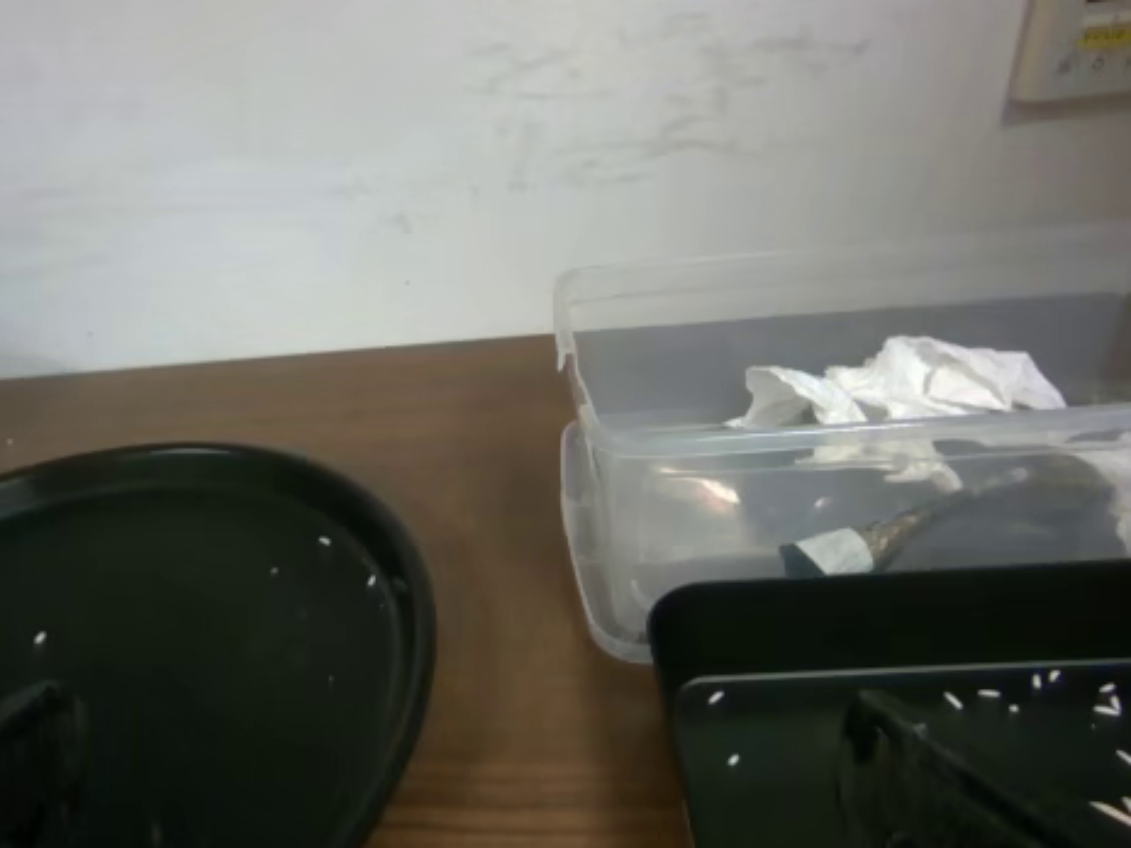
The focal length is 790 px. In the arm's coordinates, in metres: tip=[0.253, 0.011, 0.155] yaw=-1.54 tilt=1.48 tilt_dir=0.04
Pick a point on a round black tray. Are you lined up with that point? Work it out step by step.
Round black tray: at (52, 637)
Spot straight below the gripper: below the image
Error right in the image ≈ -0.209 m
Error up in the image ≈ 0.206 m
Image right, in the arm's axes = (cos(yaw), sin(yaw)) = (cos(-1.54), sin(-1.54)) = (0.031, -1.000)
Image up, in the arm's axes = (-sin(yaw), cos(yaw)) = (1.000, 0.031)
Move = error right × image right + error up × image up = -0.209 × (0.031, -1.000) + 0.206 × (1.000, 0.031) = (0.200, 0.215) m
Target = tip + move = (0.253, 0.011) + (0.200, 0.215) = (0.453, 0.226) m
Distance to move = √(0.200² + 0.215²) = 0.294 m
Lined up (within 0.02 m)? 0.294 ≥ 0.02, so no
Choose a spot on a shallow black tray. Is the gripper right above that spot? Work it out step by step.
Shallow black tray: at (903, 659)
Spot straight below the gripper: below the image
Error right in the image ≈ 0.151 m
Error up in the image ≈ 0.152 m
Image right, in the arm's axes = (cos(yaw), sin(yaw)) = (cos(-1.54), sin(-1.54)) = (0.031, -1.000)
Image up, in the arm's axes = (-sin(yaw), cos(yaw)) = (1.000, 0.031)
Move = error right × image right + error up × image up = 0.151 × (0.031, -1.000) + 0.152 × (1.000, 0.031) = (0.157, -0.146) m
Target = tip + move = (0.253, 0.011) + (0.157, -0.146) = (0.410, -0.135) m
Distance to move = √(0.157² + (-0.146)²) = 0.214 m
Lined up (within 0.02 m)? 0.214 ≥ 0.02, so no
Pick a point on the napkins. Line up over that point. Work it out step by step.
Napkins: at (890, 386)
Spot straight below the gripper: below the image
Error right in the image ≈ 0.207 m
Error up in the image ≈ 0.298 m
Image right, in the arm's axes = (cos(yaw), sin(yaw)) = (cos(-1.54), sin(-1.54)) = (0.031, -1.000)
Image up, in the arm's axes = (-sin(yaw), cos(yaw)) = (1.000, 0.031)
Move = error right × image right + error up × image up = 0.207 × (0.031, -1.000) + 0.298 × (1.000, 0.031) = (0.304, -0.198) m
Target = tip + move = (0.253, 0.011) + (0.304, -0.198) = (0.557, -0.187) m
Distance to move = √(0.304² + (-0.198)²) = 0.363 m
Lined up before the move (within 0.02 m)? 0.363 ≥ 0.02, so no
